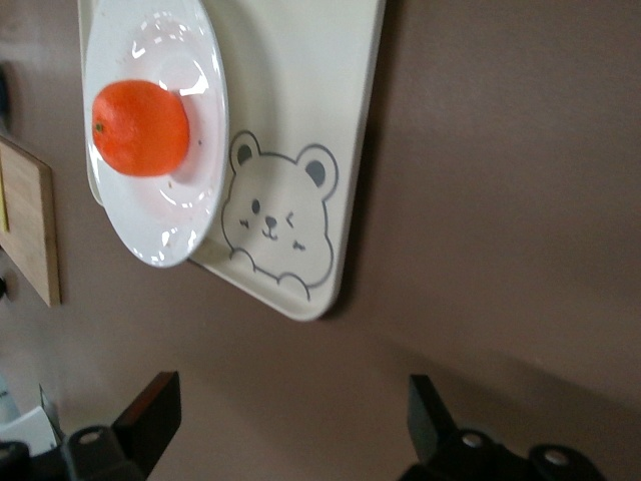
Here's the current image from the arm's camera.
Prompt: Along the viewing direction, how far away is the tray at [298, 59]?
1: 412 mm
2: 133 mm
3: 75 mm
4: 234 mm
Response: 4

Prompt: Give the straight-line distance between the plate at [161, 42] and the tool tip.
1: 305 mm
2: 193 mm
3: 759 mm
4: 481 mm
Response: 1

Prompt: Approach-axis distance from fingertips to the orange, please.
1: 83 mm
2: 365 mm
3: 223 mm
4: 136 mm
Response: 4

Prompt: wrist view, how much up or down to line the jaws with the orange?
1: 130 mm up
2: 130 mm down
Response: 1

Prompt: By how much, and which way, is the orange off to the side of the gripper?
1: 121 mm left
2: 121 mm right
Response: 1

Prompt: Operator here: in the gripper camera, should I jog up or down to aim at the tray at [298, 59]?
1: down
2: up
Response: 2

